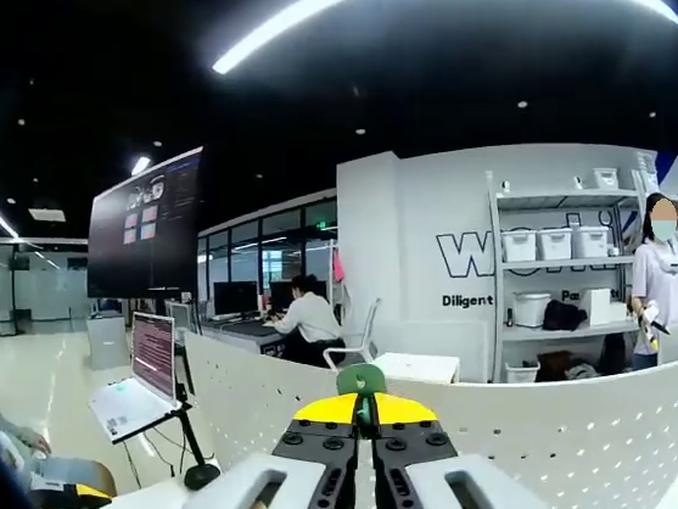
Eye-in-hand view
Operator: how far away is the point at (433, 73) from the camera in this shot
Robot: Approximately 62.2 in.
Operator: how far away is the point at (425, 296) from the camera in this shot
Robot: Approximately 101.4 in.
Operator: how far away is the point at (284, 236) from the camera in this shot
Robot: Approximately 170.8 in.
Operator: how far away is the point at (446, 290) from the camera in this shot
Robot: Approximately 97.1 in.
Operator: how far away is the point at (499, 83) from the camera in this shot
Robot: Approximately 58.4 in.
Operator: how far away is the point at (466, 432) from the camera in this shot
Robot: Approximately 5.3 in.
